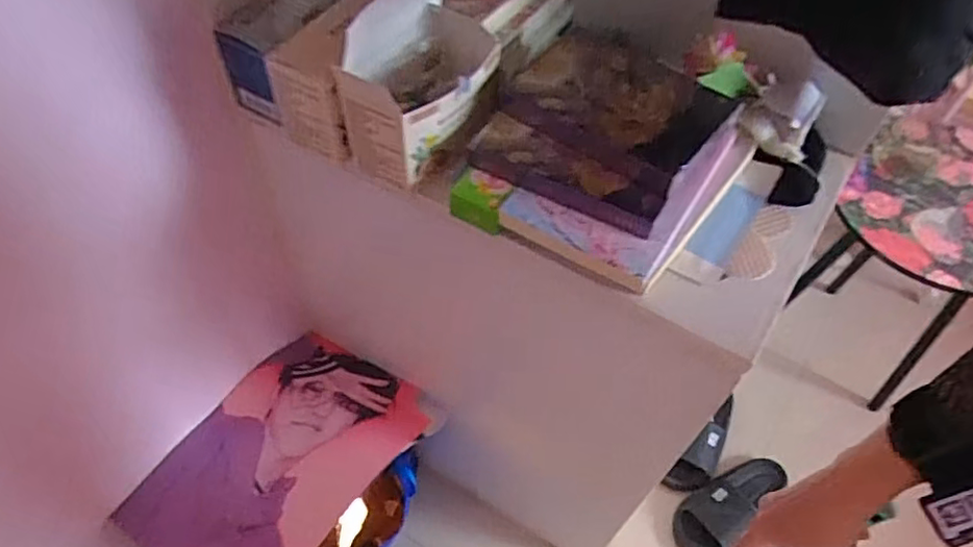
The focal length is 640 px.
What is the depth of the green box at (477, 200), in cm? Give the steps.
Endpoints: (451, 188), (500, 209)
Actual size ≈ 5.0 cm
Apparent size = √((500 − 451)² + (209 − 188)²) = 53 px
Distance from the camera = focal length × actual size / apparent size = 640 × 5.0 / 53 = 60.4 cm
